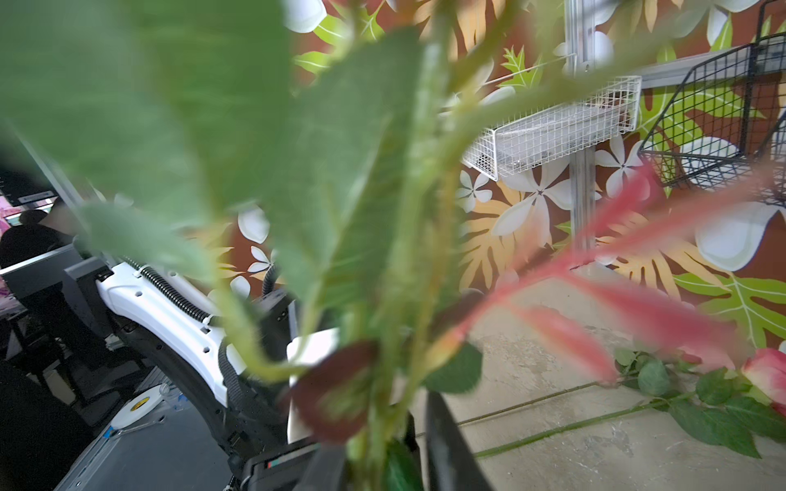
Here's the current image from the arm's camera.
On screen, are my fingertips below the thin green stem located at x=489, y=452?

no

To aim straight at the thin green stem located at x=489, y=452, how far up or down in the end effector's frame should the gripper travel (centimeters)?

35.1 cm down

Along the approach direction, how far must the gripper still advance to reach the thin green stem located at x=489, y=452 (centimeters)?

17.6 cm

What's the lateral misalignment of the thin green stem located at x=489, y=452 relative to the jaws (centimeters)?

14.4 cm to the right

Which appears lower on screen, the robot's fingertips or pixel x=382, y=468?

pixel x=382, y=468

